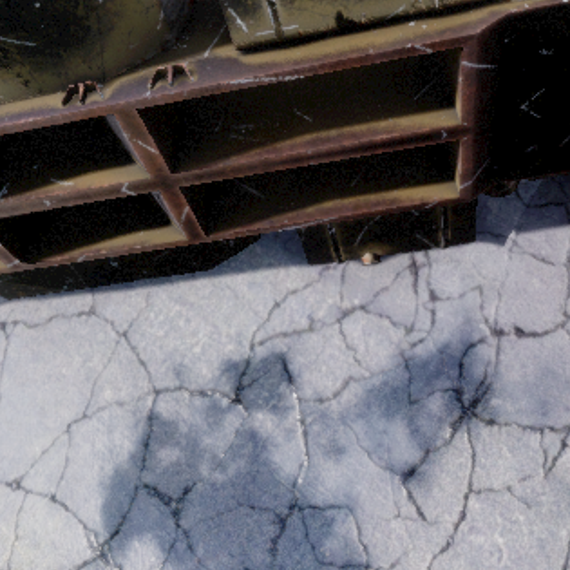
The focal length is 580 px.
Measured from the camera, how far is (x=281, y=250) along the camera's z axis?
5.10 meters

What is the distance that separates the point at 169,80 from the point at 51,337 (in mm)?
3045

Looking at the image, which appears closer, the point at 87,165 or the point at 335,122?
the point at 335,122

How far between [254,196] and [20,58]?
187cm

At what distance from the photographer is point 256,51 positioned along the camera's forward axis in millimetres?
3102

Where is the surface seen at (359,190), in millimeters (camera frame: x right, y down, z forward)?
(535, -708, 4145)

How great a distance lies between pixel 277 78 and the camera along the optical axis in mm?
3004

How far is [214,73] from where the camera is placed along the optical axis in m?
3.08

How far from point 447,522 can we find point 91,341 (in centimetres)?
311

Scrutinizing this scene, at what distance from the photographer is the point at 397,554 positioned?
13.7ft

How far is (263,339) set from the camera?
4859 millimetres

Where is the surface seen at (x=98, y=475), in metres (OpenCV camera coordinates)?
(-1.43, 1.39, 4.77)

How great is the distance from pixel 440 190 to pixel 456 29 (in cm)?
134

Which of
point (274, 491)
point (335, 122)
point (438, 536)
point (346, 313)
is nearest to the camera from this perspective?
point (335, 122)

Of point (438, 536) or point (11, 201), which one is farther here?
point (438, 536)

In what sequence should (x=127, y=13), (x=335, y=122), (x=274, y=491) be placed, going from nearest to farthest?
(x=127, y=13), (x=335, y=122), (x=274, y=491)

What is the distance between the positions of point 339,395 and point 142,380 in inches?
63.9

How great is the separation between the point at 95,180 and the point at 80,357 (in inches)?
76.4

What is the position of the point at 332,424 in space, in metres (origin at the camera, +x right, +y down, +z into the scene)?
(0.34, 0.97, 4.53)

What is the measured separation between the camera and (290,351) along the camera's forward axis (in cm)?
477

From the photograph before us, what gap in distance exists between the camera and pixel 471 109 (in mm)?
3239

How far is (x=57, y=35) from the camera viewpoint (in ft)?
9.73

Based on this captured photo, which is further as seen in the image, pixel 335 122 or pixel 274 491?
pixel 274 491
